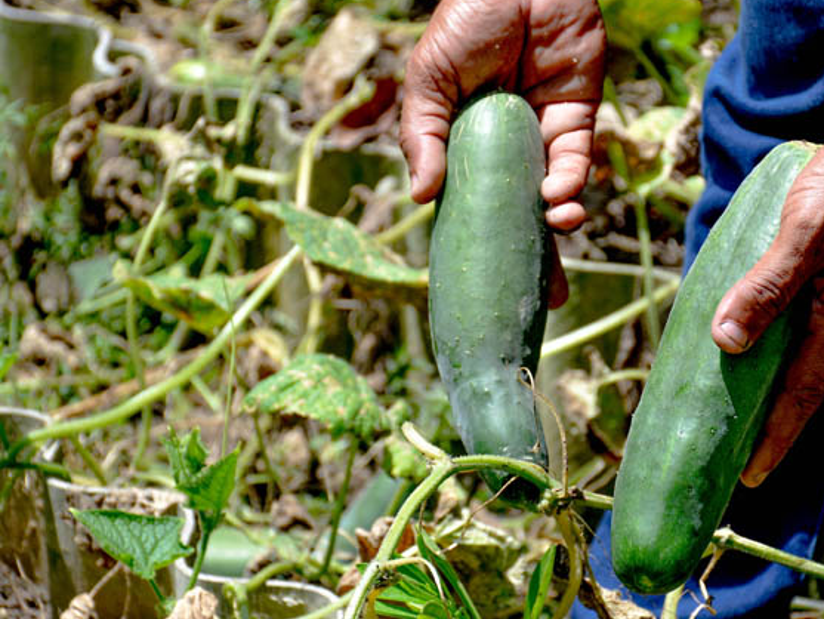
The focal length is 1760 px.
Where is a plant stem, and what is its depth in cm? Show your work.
Pixel: (173, 379)
Opposite edges: (14, 453), (301, 252)
Span in the image = √((301 − 14)² + (453 − 252)²) = 350 px
Physical span ≈ 21.1 cm
Distance from the camera = focal length × physical span ÷ span in the image = 1760 × 21.1 ÷ 350 = 106.1 cm
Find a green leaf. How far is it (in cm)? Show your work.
Pixel: (345, 248)
Opposite edges: (255, 203), (423, 288)
Span in the image = √((423 − 255)² + (288 − 203)²) = 188 px
Physical span ≈ 11.5 cm
Distance from the camera = focal length × physical span ÷ span in the image = 1760 × 11.5 ÷ 188 = 107.7 cm
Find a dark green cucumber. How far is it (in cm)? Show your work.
Pixel: (700, 396)
Opposite edges: (642, 591), (780, 147)
Span in the image = √((780 − 642)² + (591 − 147)²) = 465 px
Physical span ≈ 20.4 cm
Distance from the camera = focal length × physical span ÷ span in the image = 1760 × 20.4 ÷ 465 = 77.2 cm
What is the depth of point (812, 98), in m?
0.91
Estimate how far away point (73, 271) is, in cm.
143.3
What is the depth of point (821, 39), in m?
0.90
